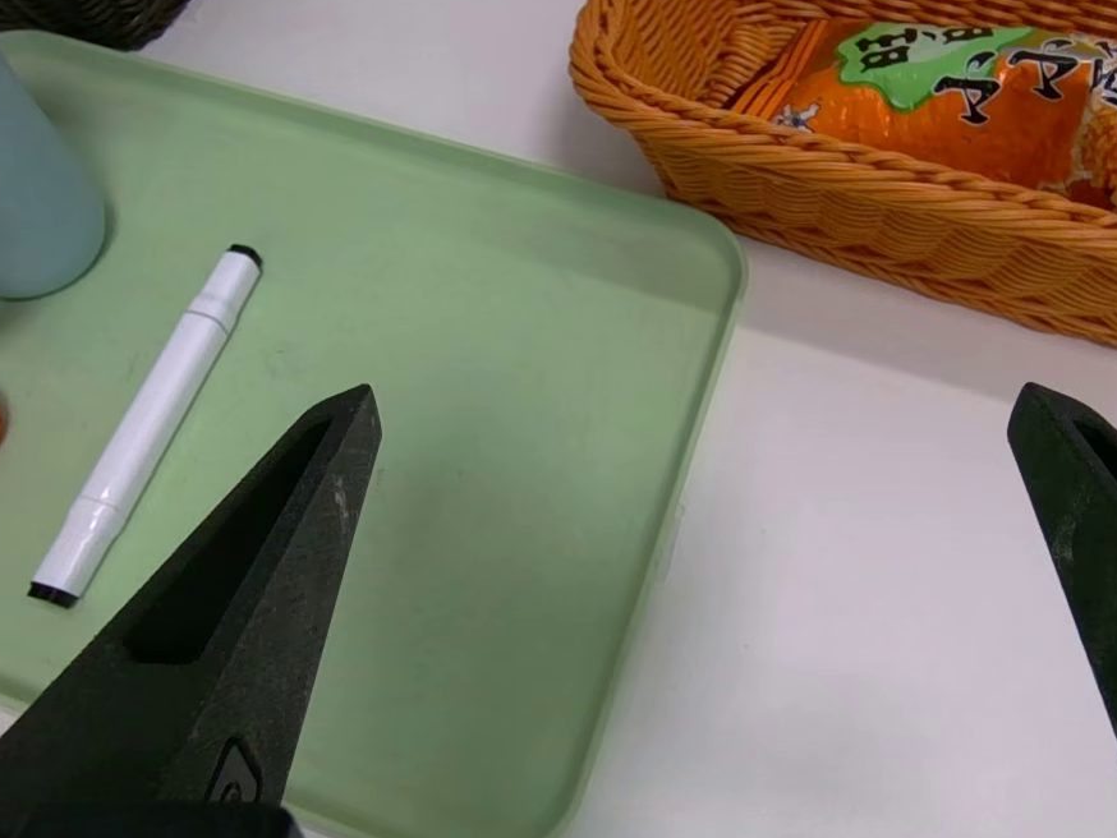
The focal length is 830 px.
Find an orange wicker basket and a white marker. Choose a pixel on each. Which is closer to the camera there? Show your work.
Orange wicker basket: at (718, 28), depth ≈ 39.3 cm
White marker: at (128, 463), depth ≈ 29.2 cm
Comparison: 29.2 < 39.3
Closer to the camera: white marker
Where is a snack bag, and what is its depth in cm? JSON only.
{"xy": [1070, 114], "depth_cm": 29.8}
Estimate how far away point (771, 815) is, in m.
0.26
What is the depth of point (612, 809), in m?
0.26
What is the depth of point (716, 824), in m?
0.26
